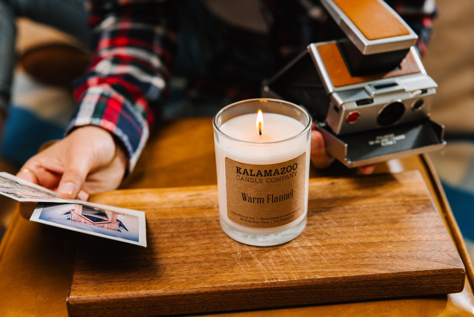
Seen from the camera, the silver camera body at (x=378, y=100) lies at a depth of 0.583 m.
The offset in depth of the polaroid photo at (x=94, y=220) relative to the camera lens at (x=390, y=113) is -0.097 m.
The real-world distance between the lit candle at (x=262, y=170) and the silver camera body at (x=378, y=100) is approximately 0.155 m.
